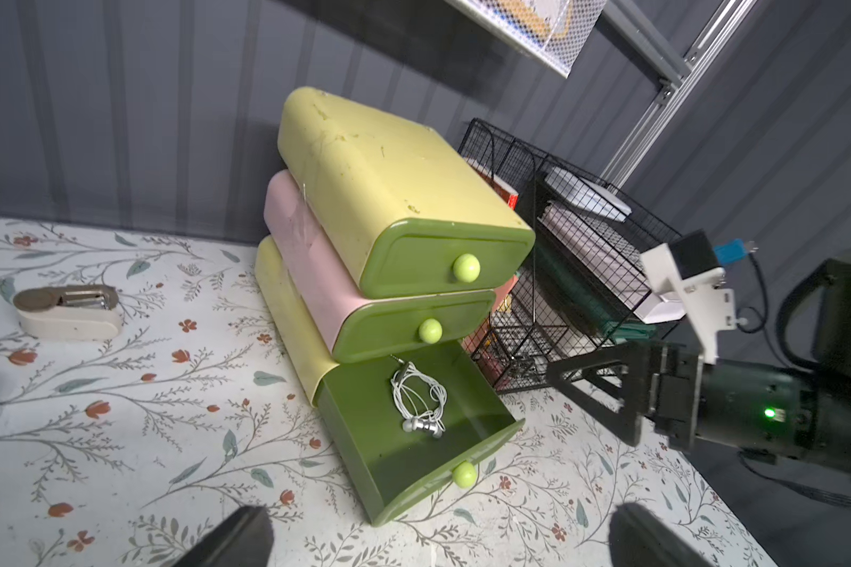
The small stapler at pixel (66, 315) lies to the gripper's left.
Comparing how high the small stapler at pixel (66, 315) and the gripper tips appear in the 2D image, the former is higher.
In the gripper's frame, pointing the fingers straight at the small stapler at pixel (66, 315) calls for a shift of 12.4 in to the left and 1.9 in down.
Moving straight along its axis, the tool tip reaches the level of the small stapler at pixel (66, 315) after 8.4 in.
